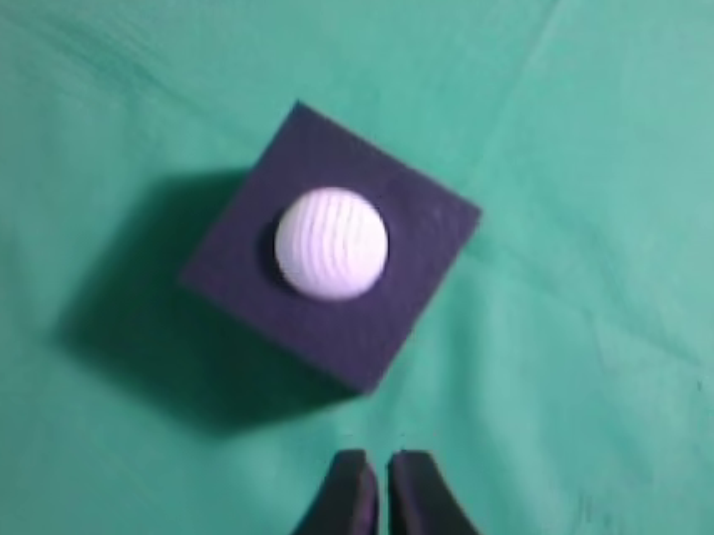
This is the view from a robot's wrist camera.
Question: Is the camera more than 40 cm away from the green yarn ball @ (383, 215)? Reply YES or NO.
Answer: I don't see a green yarn ball.

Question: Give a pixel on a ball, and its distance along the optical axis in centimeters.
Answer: (330, 244), 29 cm

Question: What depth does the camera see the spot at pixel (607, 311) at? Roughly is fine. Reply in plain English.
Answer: From where the picture was taken, the spot at pixel (607, 311) is about 37 cm away.

